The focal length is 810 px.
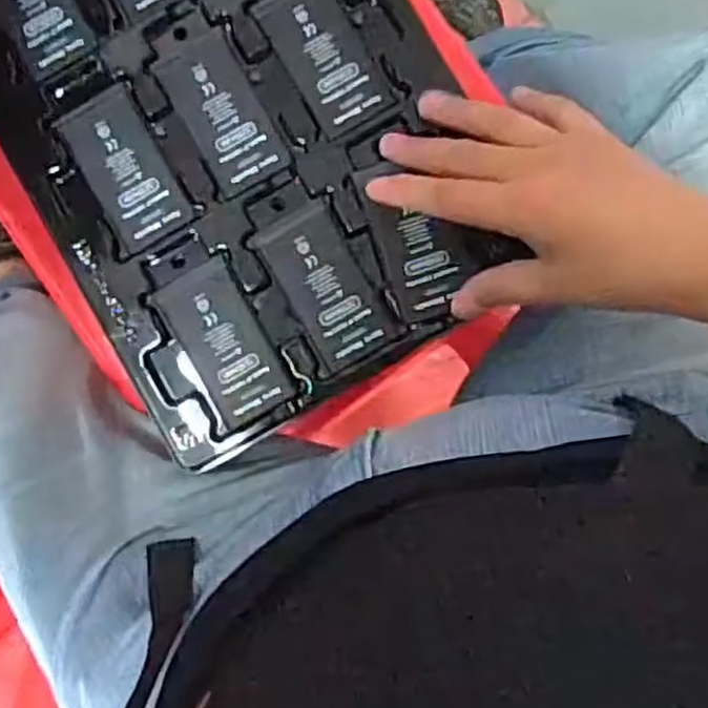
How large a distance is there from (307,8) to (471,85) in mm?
121

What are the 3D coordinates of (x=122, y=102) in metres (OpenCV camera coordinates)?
(-0.124, -0.135, 0.415)

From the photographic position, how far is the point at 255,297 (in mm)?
426

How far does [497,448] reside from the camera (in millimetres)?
330

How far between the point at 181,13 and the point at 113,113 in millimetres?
65

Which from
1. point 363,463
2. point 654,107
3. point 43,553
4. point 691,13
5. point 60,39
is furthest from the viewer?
point 691,13

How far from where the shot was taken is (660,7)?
993mm

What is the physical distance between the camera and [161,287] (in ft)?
1.382

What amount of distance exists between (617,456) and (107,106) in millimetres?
302

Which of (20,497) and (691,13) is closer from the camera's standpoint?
(20,497)

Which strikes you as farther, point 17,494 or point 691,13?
point 691,13

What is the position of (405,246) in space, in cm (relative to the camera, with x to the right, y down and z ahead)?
(2.6, -5.6, 41.6)

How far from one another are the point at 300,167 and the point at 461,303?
0.110 meters

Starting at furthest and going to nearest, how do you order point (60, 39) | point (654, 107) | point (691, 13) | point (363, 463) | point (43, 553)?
point (691, 13) > point (654, 107) > point (43, 553) > point (60, 39) > point (363, 463)

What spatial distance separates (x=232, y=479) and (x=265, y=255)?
0.121m

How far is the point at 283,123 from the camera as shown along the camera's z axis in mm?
419

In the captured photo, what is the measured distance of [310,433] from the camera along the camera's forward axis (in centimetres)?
43.3

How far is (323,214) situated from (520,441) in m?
0.164

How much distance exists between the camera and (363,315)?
428 millimetres

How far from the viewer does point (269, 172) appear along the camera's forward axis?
42.2 cm

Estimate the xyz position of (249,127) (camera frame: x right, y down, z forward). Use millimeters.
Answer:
(-56, -121, 419)

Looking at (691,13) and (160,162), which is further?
(691,13)

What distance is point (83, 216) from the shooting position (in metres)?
0.415
